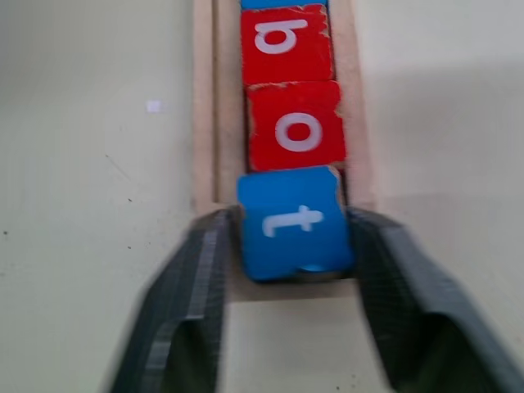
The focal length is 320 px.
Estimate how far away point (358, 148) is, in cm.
10.5
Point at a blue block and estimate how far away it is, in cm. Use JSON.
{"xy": [295, 229], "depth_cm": 9.1}
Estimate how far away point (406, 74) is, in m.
0.11
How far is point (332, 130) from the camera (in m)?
0.10
